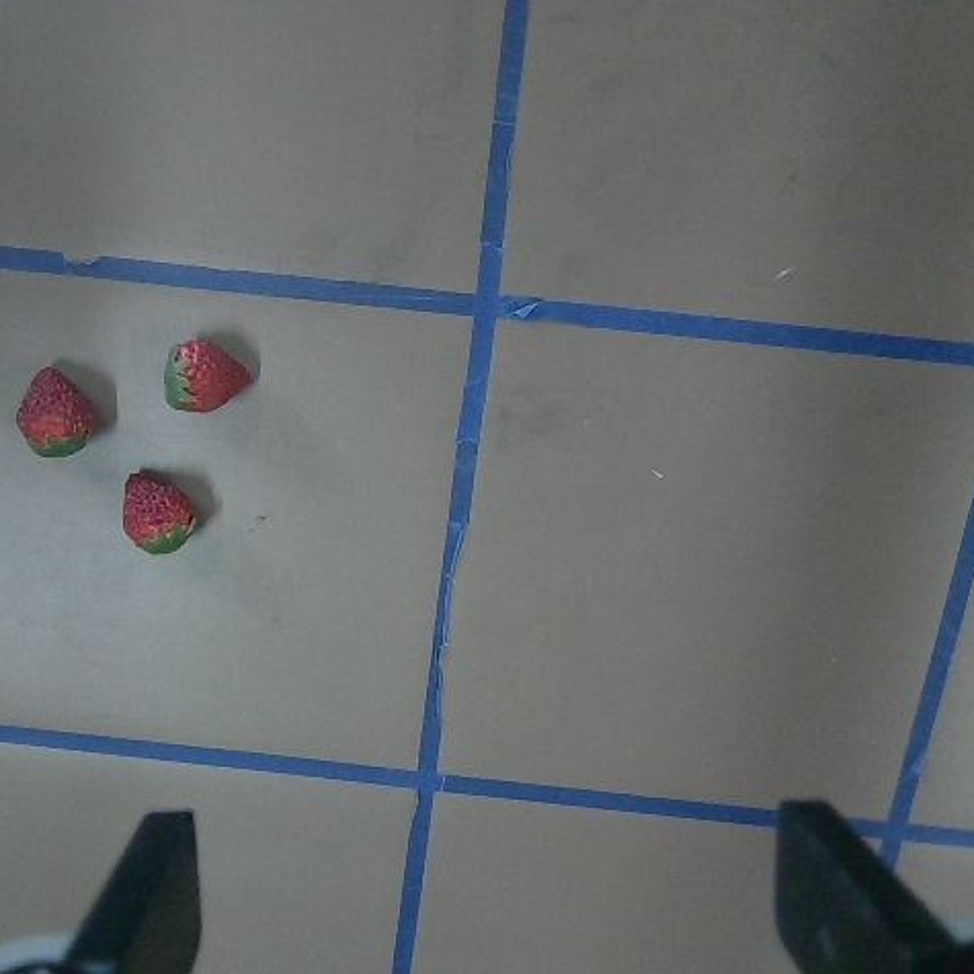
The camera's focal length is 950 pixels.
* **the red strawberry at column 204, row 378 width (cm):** 3.9
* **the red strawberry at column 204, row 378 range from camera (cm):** 40.4
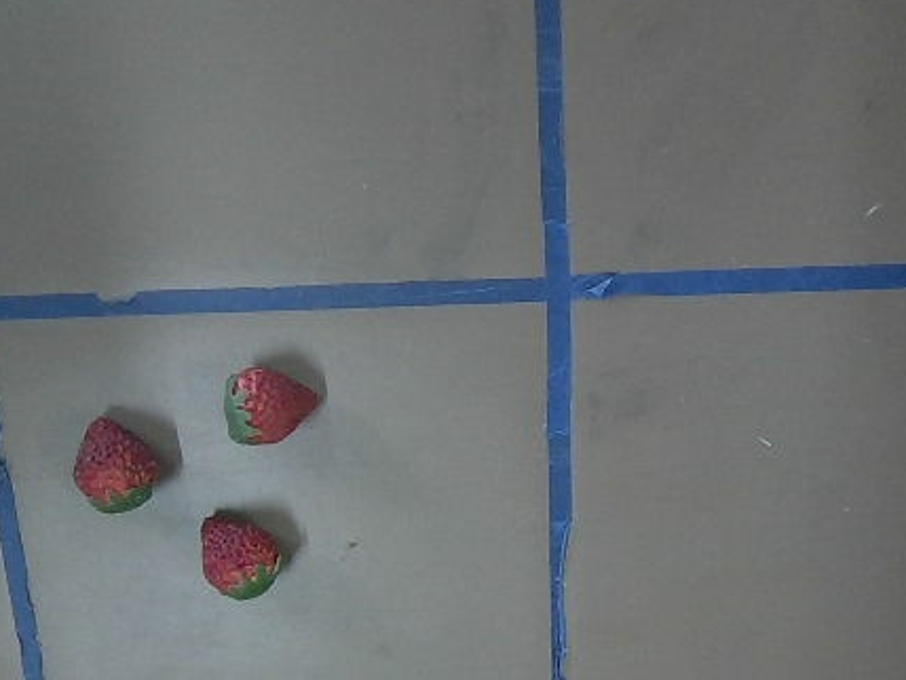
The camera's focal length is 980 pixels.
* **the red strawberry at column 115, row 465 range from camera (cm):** 39.4
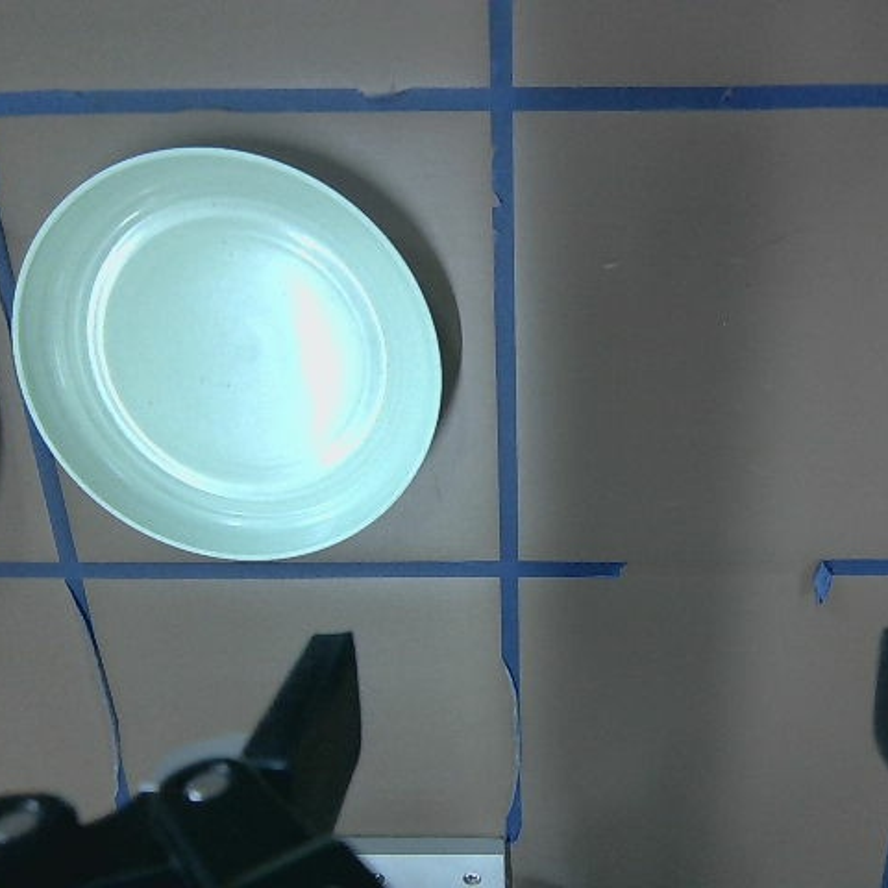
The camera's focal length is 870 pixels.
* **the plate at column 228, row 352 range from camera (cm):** 41.7
